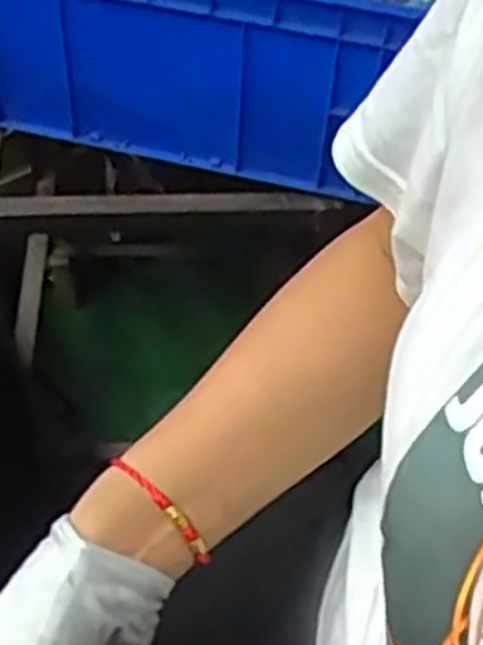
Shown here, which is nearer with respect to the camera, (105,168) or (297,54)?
(297,54)

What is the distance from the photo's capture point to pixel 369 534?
1.477ft

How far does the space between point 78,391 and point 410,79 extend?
0.99m

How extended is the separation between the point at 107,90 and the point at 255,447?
0.56 metres

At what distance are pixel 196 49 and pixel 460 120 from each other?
0.57m

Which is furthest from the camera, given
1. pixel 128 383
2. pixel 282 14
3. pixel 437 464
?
pixel 128 383

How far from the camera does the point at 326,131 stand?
86.2 centimetres

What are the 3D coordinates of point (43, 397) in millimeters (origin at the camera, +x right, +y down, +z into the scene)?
(-272, 103, 1277)

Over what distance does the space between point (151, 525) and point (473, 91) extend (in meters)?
0.22

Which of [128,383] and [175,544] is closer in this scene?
[175,544]

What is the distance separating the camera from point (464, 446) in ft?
0.86

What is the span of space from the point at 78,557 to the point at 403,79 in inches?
9.32

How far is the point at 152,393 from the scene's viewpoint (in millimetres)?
1362

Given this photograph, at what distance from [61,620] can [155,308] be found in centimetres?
104.3

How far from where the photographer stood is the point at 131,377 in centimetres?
135.0

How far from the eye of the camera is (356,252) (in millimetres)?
469

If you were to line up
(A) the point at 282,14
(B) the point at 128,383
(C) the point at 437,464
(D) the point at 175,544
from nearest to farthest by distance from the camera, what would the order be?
(C) the point at 437,464, (D) the point at 175,544, (A) the point at 282,14, (B) the point at 128,383

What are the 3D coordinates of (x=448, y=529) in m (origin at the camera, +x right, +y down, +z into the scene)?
(0.060, 0.060, 0.272)

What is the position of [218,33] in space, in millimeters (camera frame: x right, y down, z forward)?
(-20, -248, 813)

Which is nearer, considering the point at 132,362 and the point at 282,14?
the point at 282,14

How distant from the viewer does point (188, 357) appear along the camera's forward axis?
139.8 cm

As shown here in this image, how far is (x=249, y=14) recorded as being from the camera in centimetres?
78.9

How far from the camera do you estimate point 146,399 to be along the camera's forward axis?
135.3 cm
